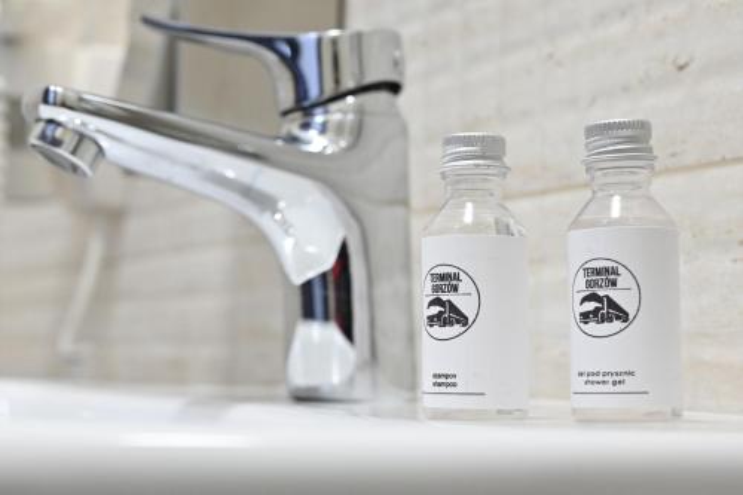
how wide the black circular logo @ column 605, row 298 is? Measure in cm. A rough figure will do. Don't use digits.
Two centimetres.
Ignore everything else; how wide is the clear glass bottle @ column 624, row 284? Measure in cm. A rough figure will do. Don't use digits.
Three centimetres.
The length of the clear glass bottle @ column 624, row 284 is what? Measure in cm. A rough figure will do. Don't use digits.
Eight centimetres.
